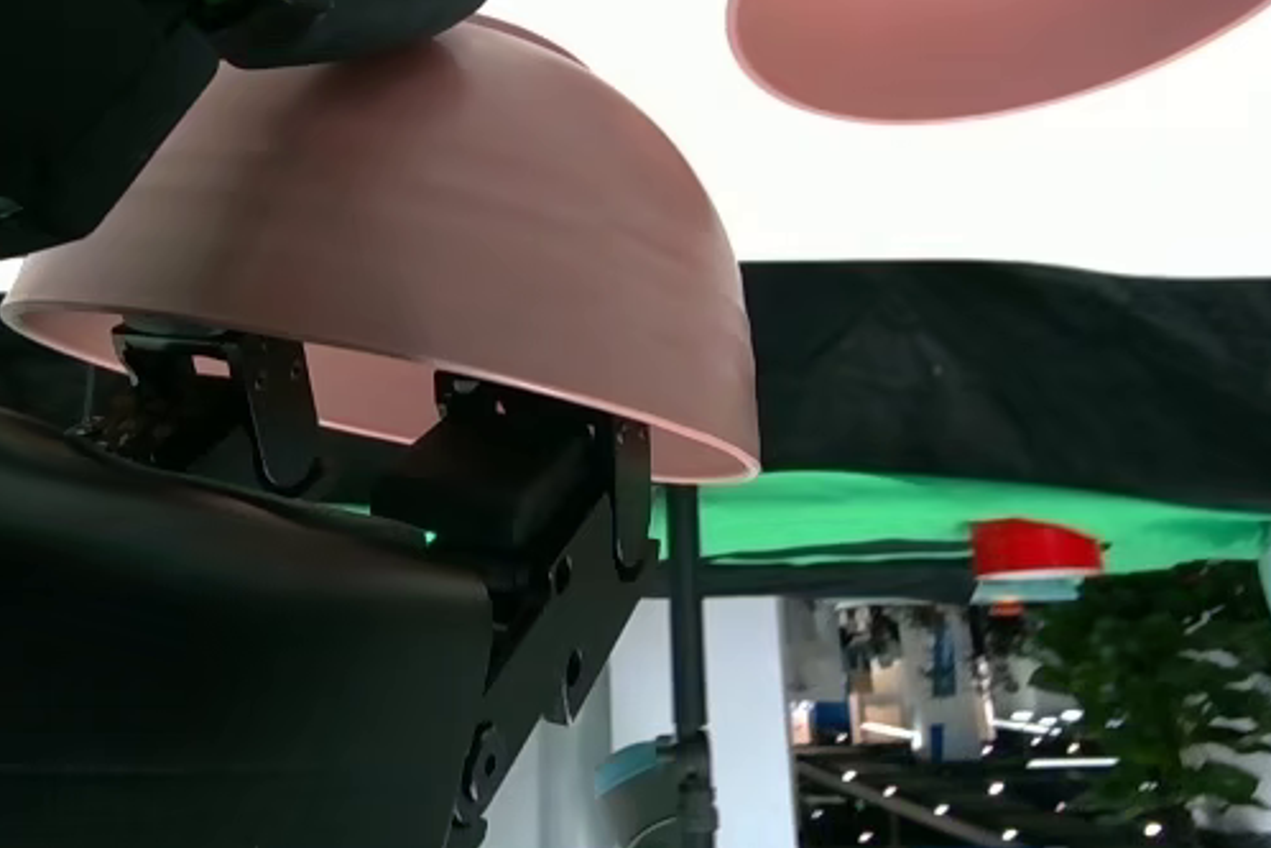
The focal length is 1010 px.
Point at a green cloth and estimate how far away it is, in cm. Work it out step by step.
Pixel: (782, 512)
Edges: (702, 515), (1263, 531)
Size in pixels = √((1263 − 702)² + (531 − 515)²) = 561 px
Real size ≈ 45.1 cm
Distance from the camera = focal length × real size / size in pixels = 1010 × 45.1 / 561 = 81.2 cm
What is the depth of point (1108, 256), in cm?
53.7
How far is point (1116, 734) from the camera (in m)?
2.894
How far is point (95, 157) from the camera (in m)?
0.078
